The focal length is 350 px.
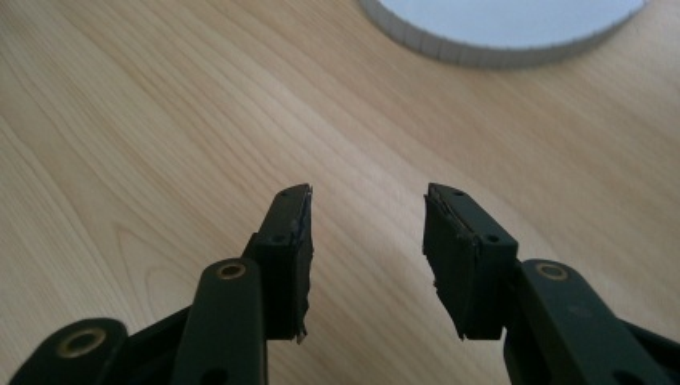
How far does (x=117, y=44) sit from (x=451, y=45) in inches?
7.48

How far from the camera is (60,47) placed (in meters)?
0.208

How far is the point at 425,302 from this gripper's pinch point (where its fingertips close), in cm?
5.8

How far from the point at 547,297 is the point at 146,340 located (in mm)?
72

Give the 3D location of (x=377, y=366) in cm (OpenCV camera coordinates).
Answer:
(1.6, 7.1, 14.2)

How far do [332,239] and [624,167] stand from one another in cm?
13.5

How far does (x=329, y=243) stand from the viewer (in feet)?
0.519

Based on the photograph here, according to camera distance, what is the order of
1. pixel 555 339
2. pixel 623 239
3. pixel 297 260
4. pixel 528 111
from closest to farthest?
1. pixel 555 339
2. pixel 297 260
3. pixel 623 239
4. pixel 528 111

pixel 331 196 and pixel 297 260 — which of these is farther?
pixel 331 196

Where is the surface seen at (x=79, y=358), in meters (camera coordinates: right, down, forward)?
(-0.038, 0.024, 0.051)

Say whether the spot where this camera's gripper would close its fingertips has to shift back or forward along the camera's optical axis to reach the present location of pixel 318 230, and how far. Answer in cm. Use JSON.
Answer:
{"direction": "forward", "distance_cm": 4.8}

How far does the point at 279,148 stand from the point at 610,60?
170 mm

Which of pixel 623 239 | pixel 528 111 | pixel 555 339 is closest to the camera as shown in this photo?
pixel 555 339

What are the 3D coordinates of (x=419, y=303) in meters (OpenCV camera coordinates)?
(0.034, 0.047, 0.147)

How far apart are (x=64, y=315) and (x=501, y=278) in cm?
18.7

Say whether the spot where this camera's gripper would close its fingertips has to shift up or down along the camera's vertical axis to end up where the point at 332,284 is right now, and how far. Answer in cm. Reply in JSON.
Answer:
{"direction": "down", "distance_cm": 3.2}

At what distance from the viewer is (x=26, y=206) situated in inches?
7.04

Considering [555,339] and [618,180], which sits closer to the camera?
[555,339]

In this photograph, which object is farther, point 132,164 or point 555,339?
point 132,164

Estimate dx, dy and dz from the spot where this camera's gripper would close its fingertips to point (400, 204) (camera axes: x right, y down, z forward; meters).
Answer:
(0.019, -0.003, 0.048)

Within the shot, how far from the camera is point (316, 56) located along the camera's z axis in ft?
0.616

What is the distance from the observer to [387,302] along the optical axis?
14.8 centimetres

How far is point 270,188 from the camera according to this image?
0.552ft

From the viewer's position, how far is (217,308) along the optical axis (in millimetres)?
60

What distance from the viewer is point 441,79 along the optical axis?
17.7 centimetres

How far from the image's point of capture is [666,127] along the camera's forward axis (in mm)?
159

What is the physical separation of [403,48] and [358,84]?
0.031 m
